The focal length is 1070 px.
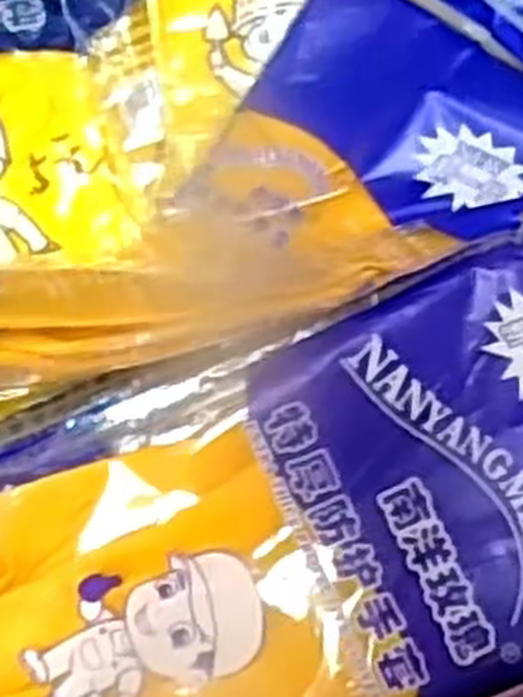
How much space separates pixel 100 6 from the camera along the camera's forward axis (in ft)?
1.452

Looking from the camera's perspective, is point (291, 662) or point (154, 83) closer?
point (291, 662)

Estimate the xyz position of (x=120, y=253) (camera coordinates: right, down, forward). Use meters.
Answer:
(-0.060, -0.040, 0.462)

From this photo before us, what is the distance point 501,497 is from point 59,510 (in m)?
0.154

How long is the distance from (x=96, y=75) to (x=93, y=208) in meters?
0.053

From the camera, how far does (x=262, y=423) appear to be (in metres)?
0.365

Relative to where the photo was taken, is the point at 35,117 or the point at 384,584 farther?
the point at 35,117

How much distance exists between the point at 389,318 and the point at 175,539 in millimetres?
106

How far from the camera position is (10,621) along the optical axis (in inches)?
14.46

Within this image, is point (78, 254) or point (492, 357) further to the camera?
point (78, 254)

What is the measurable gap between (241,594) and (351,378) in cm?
8.3

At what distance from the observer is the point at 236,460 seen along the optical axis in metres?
0.366

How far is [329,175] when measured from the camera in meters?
0.419

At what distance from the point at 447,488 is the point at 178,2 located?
0.732 feet

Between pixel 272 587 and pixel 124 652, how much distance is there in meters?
0.055

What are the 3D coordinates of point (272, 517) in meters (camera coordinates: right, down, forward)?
(0.004, 0.059, 0.367)

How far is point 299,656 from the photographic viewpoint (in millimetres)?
360

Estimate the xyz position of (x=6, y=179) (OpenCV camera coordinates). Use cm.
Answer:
(-10.4, -6.8, 44.3)

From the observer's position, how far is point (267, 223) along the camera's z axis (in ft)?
1.396

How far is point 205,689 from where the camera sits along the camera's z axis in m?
0.360

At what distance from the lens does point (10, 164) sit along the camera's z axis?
443 mm
